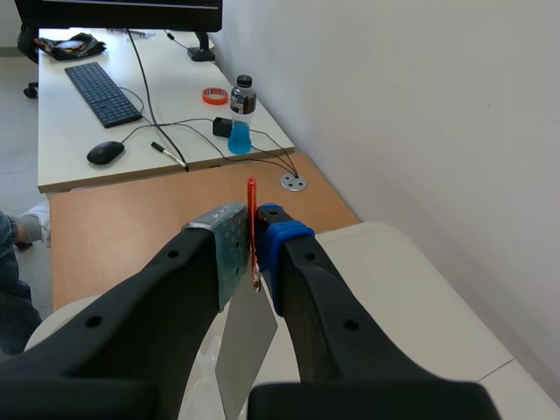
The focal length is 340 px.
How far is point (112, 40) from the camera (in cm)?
141.4
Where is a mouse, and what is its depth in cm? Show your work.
Position in the image: (106, 152)
Endpoints: (91, 163), (119, 142)
Apparent size = sqrt((119 - 91)^2 + (163 - 142)^2) = 35 px
True size ≈ 9.4 cm
Distance from the camera = focal length * true size / apparent size = 340 * 9.4 / 35 = 91.3 cm
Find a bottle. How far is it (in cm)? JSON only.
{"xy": [241, 115], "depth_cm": 93.1}
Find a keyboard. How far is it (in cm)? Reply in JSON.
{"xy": [98, 91], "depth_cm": 110.2}
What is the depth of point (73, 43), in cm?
127.6
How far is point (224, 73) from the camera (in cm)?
151.1
